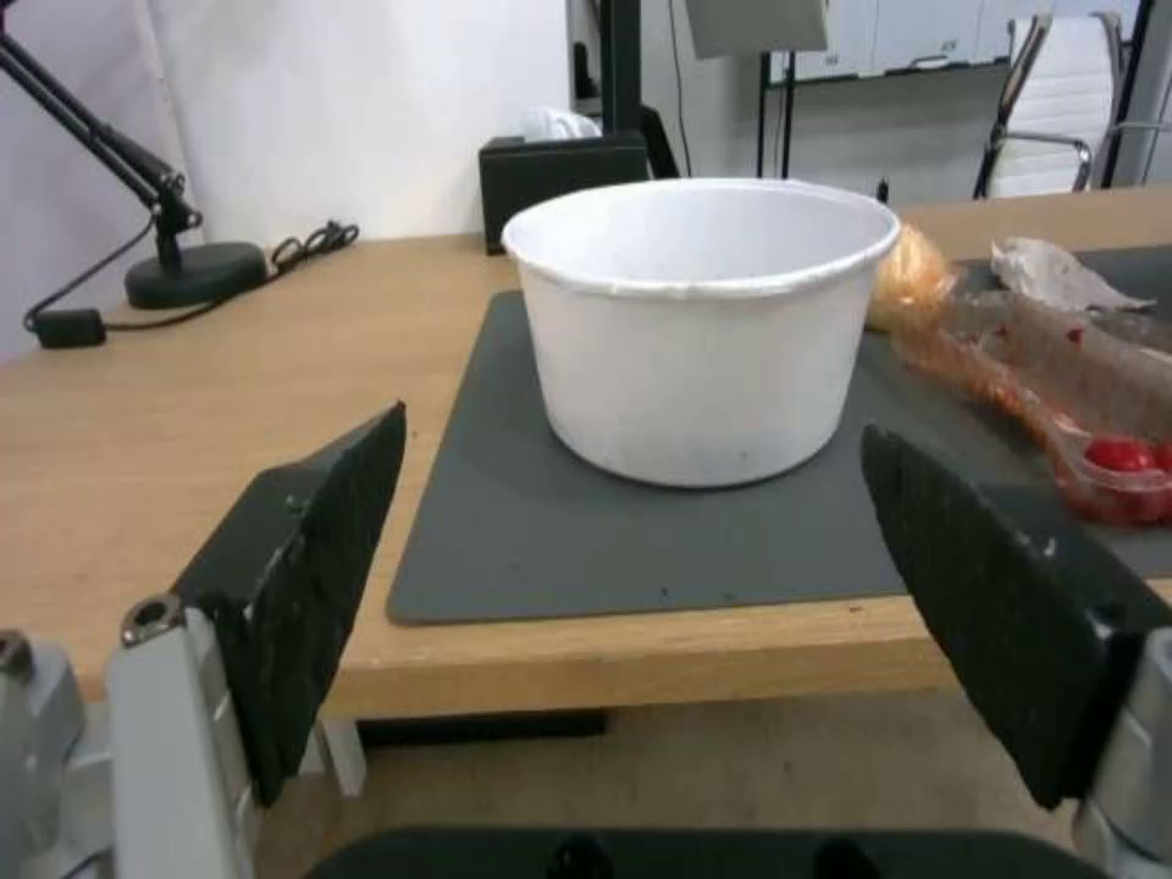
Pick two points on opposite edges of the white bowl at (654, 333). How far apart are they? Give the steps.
Actual size ≈ 17.6 cm
Opposite edges: (530, 333), (861, 333)
Apparent size = 861 − 530 = 331 px
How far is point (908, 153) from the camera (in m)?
2.93
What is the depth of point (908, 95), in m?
2.84
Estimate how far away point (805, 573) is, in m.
0.27
